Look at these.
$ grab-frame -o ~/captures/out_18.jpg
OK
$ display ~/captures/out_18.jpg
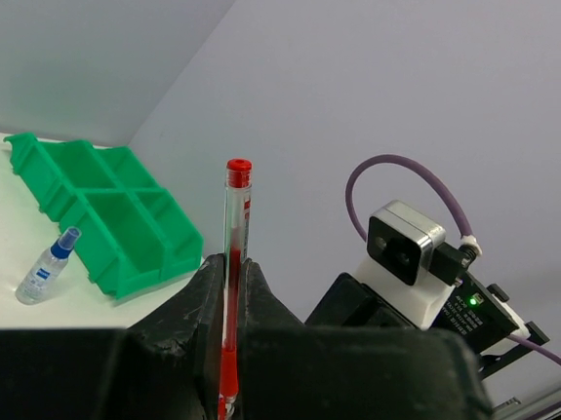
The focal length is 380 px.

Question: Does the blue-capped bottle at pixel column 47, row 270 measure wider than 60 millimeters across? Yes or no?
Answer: no

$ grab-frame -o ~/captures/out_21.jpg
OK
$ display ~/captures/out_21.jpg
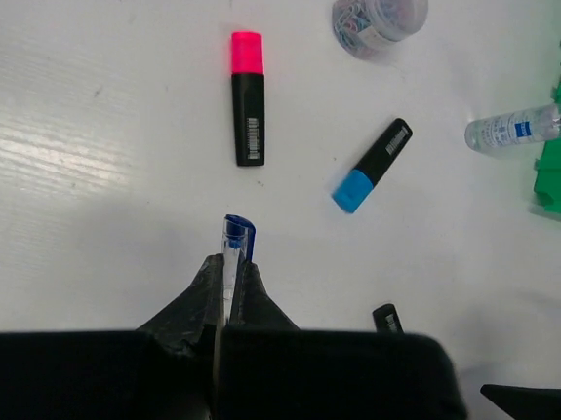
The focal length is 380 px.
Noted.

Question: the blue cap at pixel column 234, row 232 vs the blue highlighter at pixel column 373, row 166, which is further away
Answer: the blue highlighter

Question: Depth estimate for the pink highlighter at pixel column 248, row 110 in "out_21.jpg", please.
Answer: The depth is 302 millimeters.

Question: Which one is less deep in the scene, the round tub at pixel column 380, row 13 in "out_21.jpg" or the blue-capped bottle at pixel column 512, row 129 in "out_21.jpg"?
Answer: Pretty sure it's the round tub.

